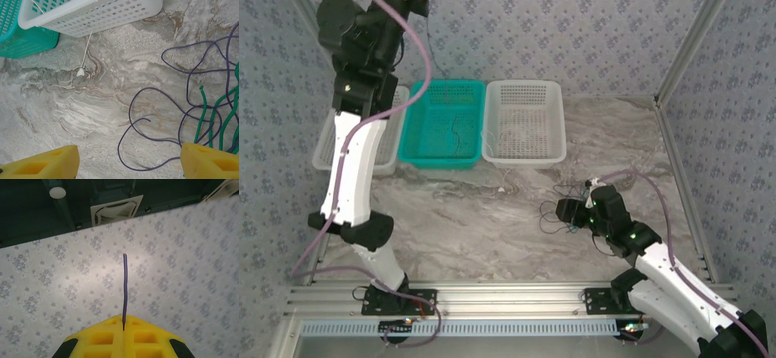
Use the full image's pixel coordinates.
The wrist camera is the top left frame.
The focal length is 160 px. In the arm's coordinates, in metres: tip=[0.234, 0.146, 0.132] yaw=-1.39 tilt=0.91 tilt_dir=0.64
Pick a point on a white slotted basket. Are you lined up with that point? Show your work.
White slotted basket: at (100, 16)
Going straight down, the gripper lands at: (178, 148)
Error right in the picture ≈ -0.079 m
Error up in the picture ≈ 0.193 m
Picture right, in the arm's axes = (cos(yaw), sin(yaw)) = (cos(-1.39), sin(-1.39)) = (0.180, -0.984)
Picture up, in the arm's axes = (-sin(yaw), cos(yaw)) = (0.984, 0.180)
Move = error right × picture right + error up × picture up = -0.079 × (0.180, -0.984) + 0.193 × (0.984, 0.180) = (0.176, 0.112) m
Goal = tip + move = (0.234, 0.146) + (0.176, 0.112) = (0.410, 0.258) m
Length of the move = √(0.176² + 0.112²) = 0.209 m
Lined up (within 0.02 m)? 0.209 ≥ 0.02, so no
